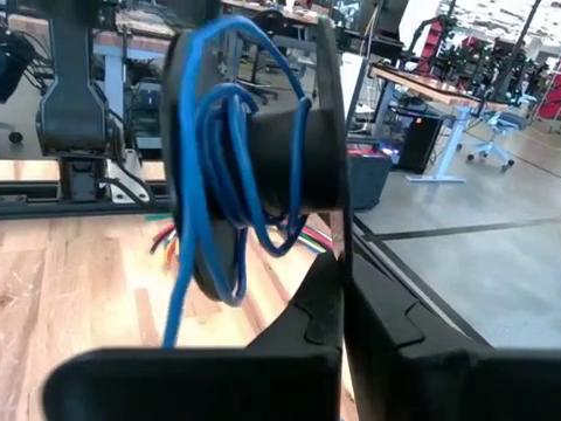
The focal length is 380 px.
Which is the closer of the two, point <470, 263> or the black spool at pixel <285, 153>?
the black spool at pixel <285, 153>
Please report the distance between the lens and the table at pixel <4, 305>. (in mm) No need to be exact. Spell it out.
three hundred ninety-one millimetres
Need depth of point <83, 150> from the camera. (in mm) No need to be exact. Spell it out.
five hundred ten millimetres
Depth reading at point <147, 173>? (in mm) No need to be exact. Spell it out.
six hundred seventy-two millimetres
